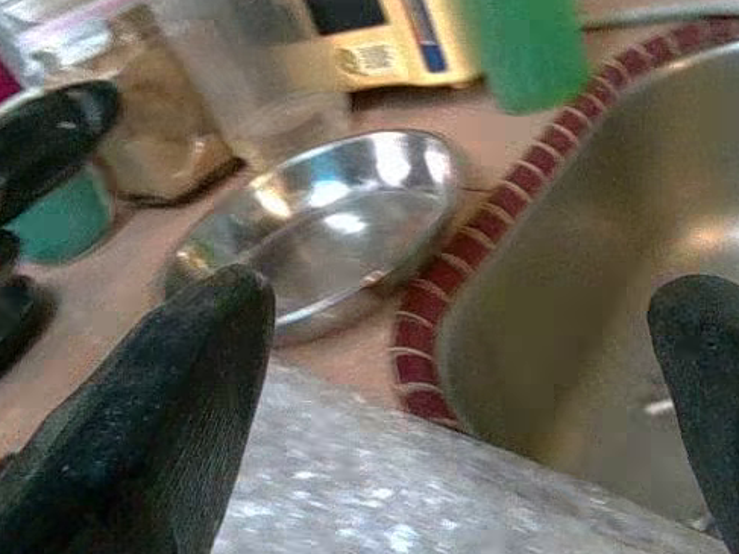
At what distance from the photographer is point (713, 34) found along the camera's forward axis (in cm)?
34.7

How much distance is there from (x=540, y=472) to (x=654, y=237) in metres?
0.286

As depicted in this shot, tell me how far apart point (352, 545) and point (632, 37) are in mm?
365

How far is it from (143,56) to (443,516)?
36.5 cm

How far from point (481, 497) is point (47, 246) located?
15.95 inches

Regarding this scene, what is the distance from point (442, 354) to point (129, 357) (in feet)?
0.619

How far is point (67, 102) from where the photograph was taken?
0.804 ft

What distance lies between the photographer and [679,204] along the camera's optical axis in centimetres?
38.6

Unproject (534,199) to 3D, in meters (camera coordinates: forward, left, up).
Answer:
(0.306, -0.085, 0.040)

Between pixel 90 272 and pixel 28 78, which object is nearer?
pixel 90 272

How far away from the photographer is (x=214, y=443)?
0.079 meters

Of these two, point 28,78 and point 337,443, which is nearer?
point 337,443

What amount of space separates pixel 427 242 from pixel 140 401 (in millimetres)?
209

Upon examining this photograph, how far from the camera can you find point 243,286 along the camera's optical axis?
0.308 ft

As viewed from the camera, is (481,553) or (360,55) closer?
(481,553)

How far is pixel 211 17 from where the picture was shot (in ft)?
1.256

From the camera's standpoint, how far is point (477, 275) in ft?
0.906

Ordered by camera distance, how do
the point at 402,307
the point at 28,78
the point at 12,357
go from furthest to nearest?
the point at 28,78 > the point at 12,357 > the point at 402,307

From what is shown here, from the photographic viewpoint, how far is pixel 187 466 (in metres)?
0.071

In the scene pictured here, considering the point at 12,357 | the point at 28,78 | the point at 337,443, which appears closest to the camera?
the point at 337,443

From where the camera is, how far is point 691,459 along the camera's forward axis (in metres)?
0.089

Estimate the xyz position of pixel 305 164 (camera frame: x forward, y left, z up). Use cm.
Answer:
(36.2, 3.8, 6.7)

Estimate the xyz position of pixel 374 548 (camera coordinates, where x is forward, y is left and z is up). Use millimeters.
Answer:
(158, -1, -69)
